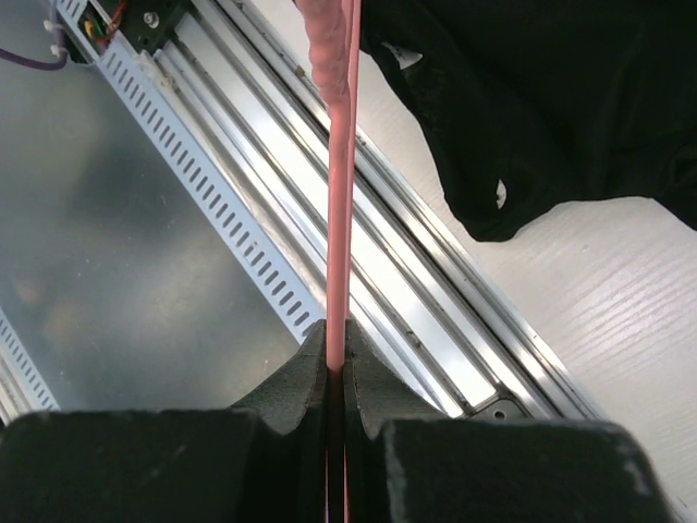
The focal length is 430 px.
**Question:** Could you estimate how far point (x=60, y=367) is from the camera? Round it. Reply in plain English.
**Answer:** 51 centimeters or so.

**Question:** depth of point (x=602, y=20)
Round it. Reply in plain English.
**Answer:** Its depth is about 21 centimeters.

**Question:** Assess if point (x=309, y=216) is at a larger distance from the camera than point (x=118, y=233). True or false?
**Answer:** false

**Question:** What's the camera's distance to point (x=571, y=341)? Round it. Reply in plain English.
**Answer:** It's about 28 centimeters away.

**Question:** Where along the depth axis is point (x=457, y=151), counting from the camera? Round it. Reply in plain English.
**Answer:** The depth is 28 centimeters.

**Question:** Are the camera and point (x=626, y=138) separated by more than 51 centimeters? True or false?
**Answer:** false

